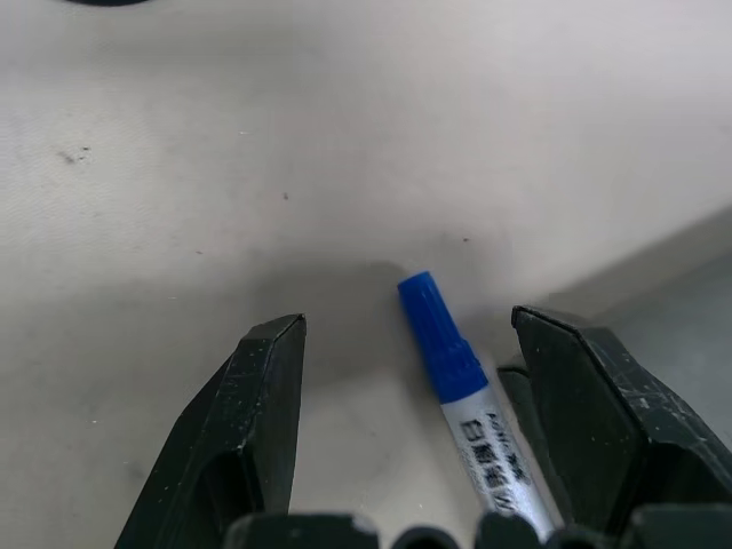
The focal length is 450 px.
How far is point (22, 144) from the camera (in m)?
0.110
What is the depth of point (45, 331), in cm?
10.1
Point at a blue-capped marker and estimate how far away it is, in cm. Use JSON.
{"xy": [494, 462], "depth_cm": 10.6}
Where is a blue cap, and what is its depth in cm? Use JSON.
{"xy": [453, 366], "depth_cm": 10.9}
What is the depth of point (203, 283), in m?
0.110
